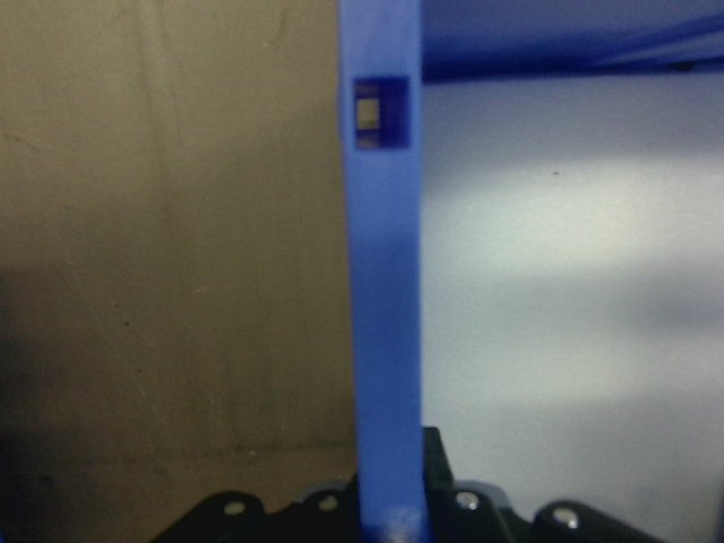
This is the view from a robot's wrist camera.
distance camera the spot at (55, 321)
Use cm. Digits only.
24.6

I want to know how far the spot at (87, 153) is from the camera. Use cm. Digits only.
22.6

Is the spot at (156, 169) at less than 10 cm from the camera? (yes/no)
no

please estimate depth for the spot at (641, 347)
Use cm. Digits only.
25.4

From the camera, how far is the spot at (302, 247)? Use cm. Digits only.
23.9

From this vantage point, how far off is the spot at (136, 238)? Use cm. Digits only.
23.6

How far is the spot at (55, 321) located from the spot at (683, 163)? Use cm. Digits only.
29.6

